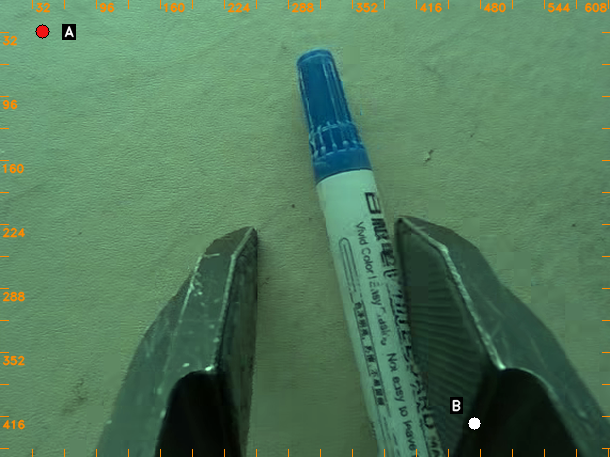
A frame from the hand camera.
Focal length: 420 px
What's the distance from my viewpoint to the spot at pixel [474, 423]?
63 millimetres
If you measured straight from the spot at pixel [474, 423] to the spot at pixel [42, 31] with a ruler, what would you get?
154 millimetres
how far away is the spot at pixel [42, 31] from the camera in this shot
127 millimetres
